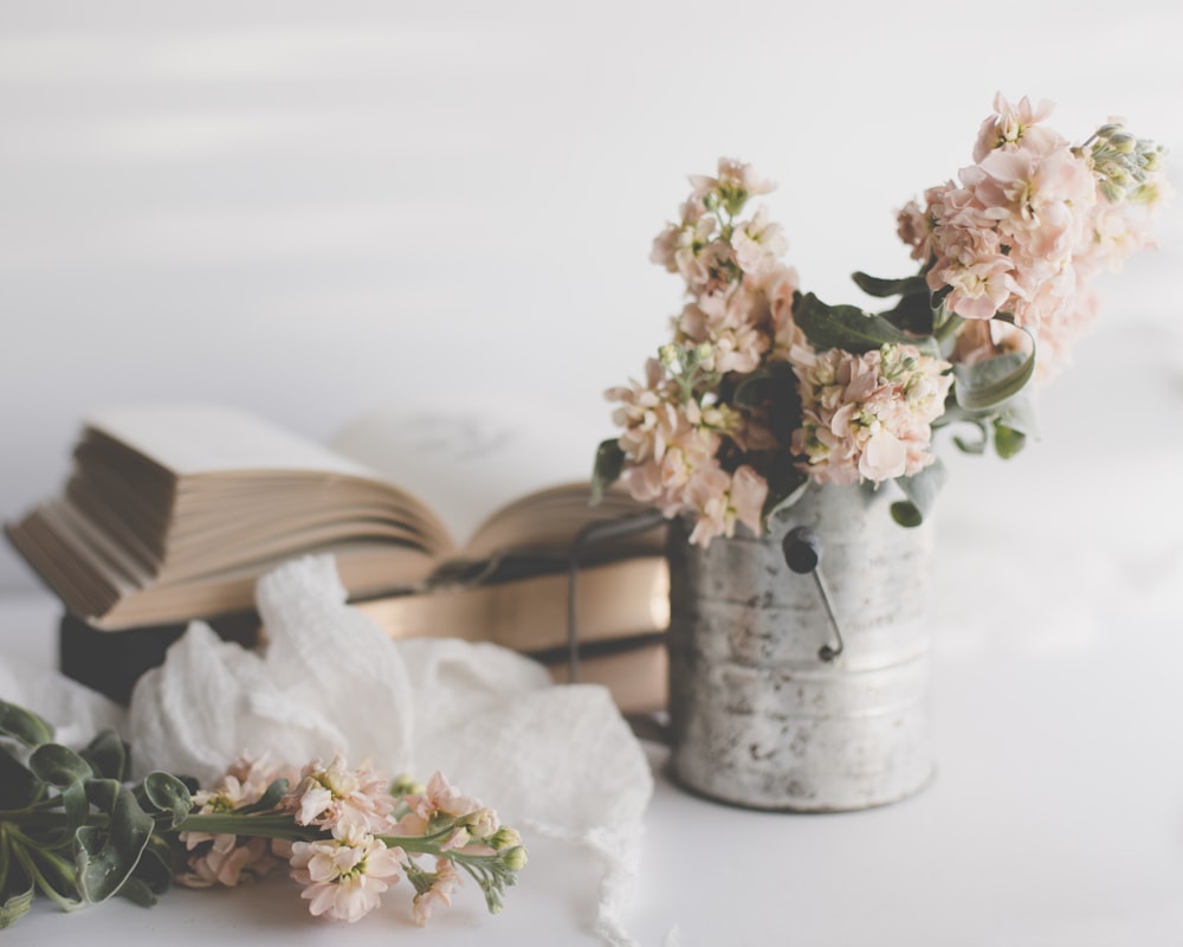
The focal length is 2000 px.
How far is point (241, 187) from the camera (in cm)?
126.1
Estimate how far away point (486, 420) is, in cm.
103.8
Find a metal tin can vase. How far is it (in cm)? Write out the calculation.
Pixel: (782, 664)
Edge pixels: (773, 809), (836, 487)
Span in pixels = √((836 − 773)² + (809 − 487)²) = 328 px
Actual span ≈ 14.0 cm
Distance = focal length × actual span ÷ span in pixels = 2000 × 14.0 ÷ 328 = 85.4 cm
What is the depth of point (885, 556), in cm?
84.9
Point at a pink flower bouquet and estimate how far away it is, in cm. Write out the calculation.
Pixel: (891, 365)
Edge pixels: (593, 483), (1161, 175)
Span in pixels = √((1161 − 593)² + (483 − 175)²) = 646 px
Actual span ≈ 25.9 cm
Distance = focal length × actual span ÷ span in pixels = 2000 × 25.9 ÷ 646 = 80.2 cm
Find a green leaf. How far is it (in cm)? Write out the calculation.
Pixel: (851, 328)
Edge pixels: (793, 314), (936, 348)
Span in pixels = √((936 − 793)² + (348 − 314)²) = 147 px
Actual span ≈ 5.8 cm
Distance = focal length × actual span ÷ span in pixels = 2000 × 5.8 ÷ 147 = 78.9 cm
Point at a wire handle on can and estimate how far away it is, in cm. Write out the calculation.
Pixel: (810, 562)
Edge pixels: (796, 527), (836, 656)
Span in pixels = √((836 − 796)² + (656 − 527)²) = 135 px
Actual span ≈ 5.5 cm
Distance = focal length × actual span ÷ span in pixels = 2000 × 5.5 ÷ 135 = 81.5 cm
